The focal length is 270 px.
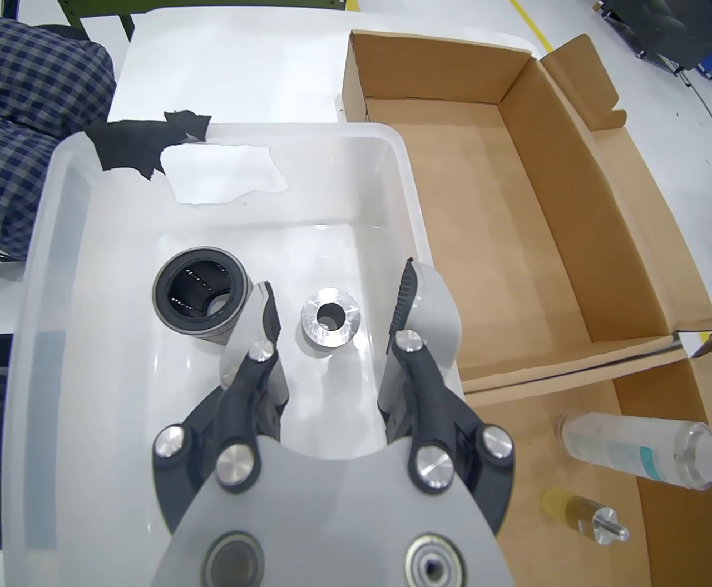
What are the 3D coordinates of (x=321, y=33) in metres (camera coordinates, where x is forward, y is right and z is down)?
(0.336, -0.033, -0.332)

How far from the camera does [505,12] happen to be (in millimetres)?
1751

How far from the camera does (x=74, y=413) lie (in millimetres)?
135

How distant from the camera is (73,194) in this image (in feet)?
0.446

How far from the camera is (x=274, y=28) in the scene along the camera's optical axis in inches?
12.90

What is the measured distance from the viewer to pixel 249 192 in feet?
0.641

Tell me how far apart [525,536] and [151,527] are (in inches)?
10.77

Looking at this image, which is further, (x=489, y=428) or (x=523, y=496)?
(x=523, y=496)

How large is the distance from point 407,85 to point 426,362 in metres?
0.328

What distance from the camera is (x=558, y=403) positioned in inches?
8.70

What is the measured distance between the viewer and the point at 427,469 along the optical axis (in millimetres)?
55

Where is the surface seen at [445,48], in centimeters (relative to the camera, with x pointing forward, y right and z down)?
(25.8, 10.2, -24.1)

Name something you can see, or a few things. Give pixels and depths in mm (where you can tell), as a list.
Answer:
- silver metal ring [331,317]
- clear plastic bin [50,233]
- black cylindrical bearing [199,299]: 190 mm

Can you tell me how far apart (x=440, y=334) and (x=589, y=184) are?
10.46 inches

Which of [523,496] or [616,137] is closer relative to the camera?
[523,496]

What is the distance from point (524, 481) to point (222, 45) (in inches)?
21.61

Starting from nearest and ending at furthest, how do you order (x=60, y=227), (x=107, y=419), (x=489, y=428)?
(x=489, y=428) < (x=60, y=227) < (x=107, y=419)

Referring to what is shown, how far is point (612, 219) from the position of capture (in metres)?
0.220
